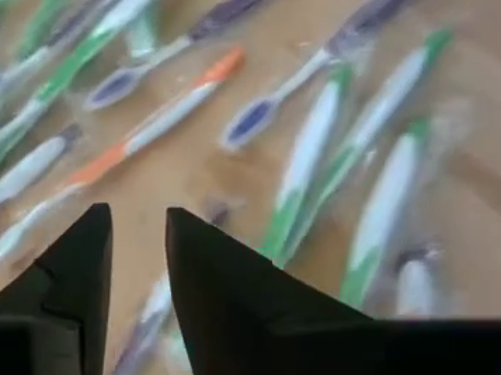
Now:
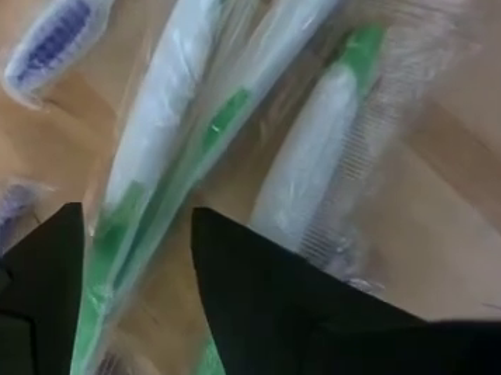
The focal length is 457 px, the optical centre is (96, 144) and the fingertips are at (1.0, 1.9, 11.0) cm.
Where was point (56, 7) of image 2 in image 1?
[248, 107]
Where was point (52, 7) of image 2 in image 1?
[246, 107]
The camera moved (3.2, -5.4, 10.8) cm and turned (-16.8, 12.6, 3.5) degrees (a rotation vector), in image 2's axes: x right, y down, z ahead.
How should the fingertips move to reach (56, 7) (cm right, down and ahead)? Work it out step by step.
Same point in image 1: (248, 107)
Lens distortion: small
With the camera's turn undone = (248, 107) rotated by (16.8, -12.6, -3.5) degrees = (142, -37)
Shift in x = 142 - 56 = 86 px
Pixels from centre = 142 - 96 = 46 px
Depth = (focal length * move right - pixels from centre * move ahead) / shift = (457 * 3.2 - 46 * 10.8) / 86 = (1462.4 - 496.8) / 86 = 965.6 / 86 = 11.2 cm
Right of the camera = (x - centre x) * depth / focal length = (56 - 96) * 11.2 / 457 = -1.0 cm
Down from the camera = (y - centre y) * depth / focal length = (7 - 144) * 11.2 / 457 = -3.4 cm
Offset = (right, down, depth) - fingertips = (-1.0, -3.4, 11.2) - (1.0, 1.9, 11.0) = (-2.0, -5.3, 0.2) cm
Would closing now pinch that exact spot? no
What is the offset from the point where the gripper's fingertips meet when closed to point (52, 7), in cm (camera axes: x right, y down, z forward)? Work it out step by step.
Same point in image 1: (246, 107)
Lens distortion: small
With the camera's turn undone = (246, 107) rotated by (16.8, -12.6, -3.5) degrees = (140, -37)
Shift in x = 140 - 52 = 88 px
Pixels from centre = 140 - 96 = 44 px
Depth = (focal length * move right - pixels from centre * move ahead) / shift = (457 * 3.2 - 44 * 10.8) / 88 = (1462.4 - 475.2) / 88 = 987.2 / 88 = 11.2 cm
Right of the camera = (x - centre x) * depth / focal length = (52 - 96) * 11.2 / 457 = -1.1 cm
Down from the camera = (y - centre y) * depth / focal length = (7 - 144) * 11.2 / 457 = -3.4 cm
Offset = (right, down, depth) - fingertips = (-1.1, -3.4, 11.2) - (1.0, 1.9, 11.0) = (-2.1, -5.3, 0.2) cm
Would closing now pinch that exact spot? no
